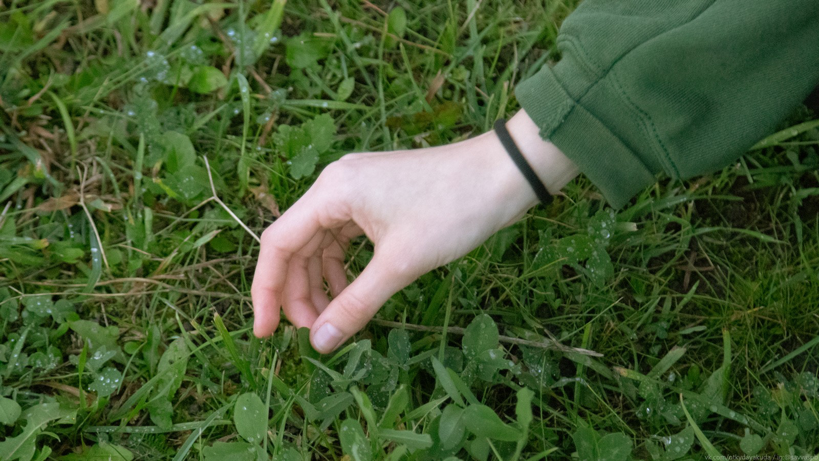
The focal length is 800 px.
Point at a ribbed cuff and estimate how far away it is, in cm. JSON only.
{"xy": [582, 138], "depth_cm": 43.2}
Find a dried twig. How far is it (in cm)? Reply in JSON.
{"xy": [502, 338], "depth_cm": 50.5}
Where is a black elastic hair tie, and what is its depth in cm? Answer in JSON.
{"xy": [522, 162], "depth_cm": 44.8}
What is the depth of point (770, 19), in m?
0.41
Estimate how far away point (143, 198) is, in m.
0.57
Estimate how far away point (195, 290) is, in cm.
53.7
